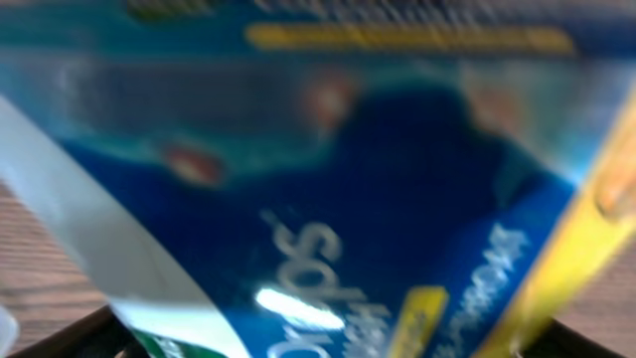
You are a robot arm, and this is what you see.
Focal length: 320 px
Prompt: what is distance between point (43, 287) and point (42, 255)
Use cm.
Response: About 2.0 cm

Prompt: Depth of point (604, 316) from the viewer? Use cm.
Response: About 11.5 cm

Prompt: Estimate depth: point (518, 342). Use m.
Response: About 0.067 m

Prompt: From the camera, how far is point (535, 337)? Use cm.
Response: About 6.3 cm

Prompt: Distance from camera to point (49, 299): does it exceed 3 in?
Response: Yes

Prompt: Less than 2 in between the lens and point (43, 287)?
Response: No

